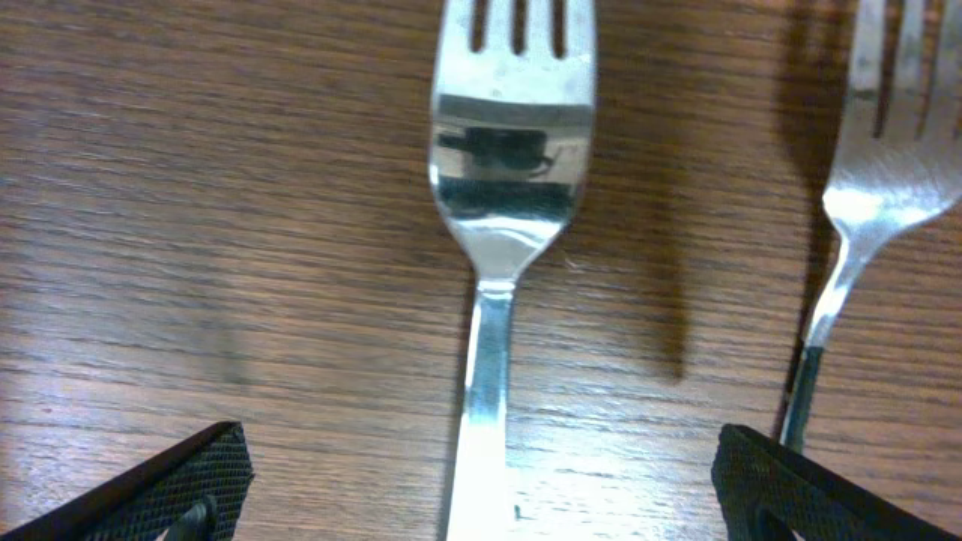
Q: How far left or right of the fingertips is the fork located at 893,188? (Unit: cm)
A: right by 7.4cm
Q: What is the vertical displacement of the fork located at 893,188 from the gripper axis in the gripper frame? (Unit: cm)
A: up by 4.8cm
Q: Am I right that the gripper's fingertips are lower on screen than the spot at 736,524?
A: no
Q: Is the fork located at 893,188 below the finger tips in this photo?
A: no
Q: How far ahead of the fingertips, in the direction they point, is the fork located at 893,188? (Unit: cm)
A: 1.3cm
